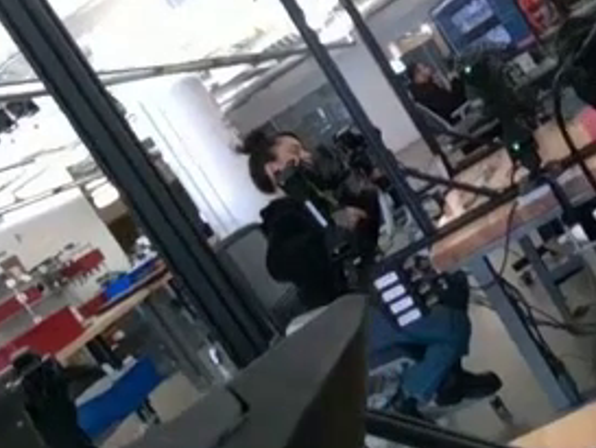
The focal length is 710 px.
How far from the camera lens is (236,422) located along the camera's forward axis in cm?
6.9

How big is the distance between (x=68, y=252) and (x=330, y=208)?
11.058ft

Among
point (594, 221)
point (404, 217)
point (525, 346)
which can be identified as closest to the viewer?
point (525, 346)

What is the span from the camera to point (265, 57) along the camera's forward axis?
16.437ft

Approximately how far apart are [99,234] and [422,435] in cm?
492.0

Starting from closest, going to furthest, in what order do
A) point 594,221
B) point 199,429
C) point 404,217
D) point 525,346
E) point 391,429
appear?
point 199,429, point 391,429, point 525,346, point 404,217, point 594,221

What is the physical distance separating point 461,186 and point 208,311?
4.981 ft

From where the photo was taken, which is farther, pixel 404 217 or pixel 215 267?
pixel 404 217

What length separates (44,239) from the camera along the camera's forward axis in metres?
5.257

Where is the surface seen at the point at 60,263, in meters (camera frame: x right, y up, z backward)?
(-1.597, -0.267, -5.236)

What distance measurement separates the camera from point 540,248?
3.250m

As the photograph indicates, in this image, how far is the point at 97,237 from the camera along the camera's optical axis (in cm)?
533.8

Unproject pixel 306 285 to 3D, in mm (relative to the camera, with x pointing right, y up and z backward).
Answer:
(40, -209, -2474)

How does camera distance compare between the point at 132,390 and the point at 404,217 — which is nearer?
the point at 404,217

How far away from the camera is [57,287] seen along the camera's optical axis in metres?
5.208

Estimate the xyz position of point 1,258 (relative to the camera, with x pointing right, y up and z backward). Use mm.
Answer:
(-1958, -232, -5191)

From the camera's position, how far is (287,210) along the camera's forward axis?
2.440m

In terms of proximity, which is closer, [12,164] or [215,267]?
[215,267]

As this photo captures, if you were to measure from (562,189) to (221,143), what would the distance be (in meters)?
3.439

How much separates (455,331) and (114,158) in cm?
175.7

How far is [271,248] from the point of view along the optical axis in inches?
100.27

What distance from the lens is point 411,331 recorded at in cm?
215.3

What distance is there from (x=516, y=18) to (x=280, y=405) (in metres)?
3.167
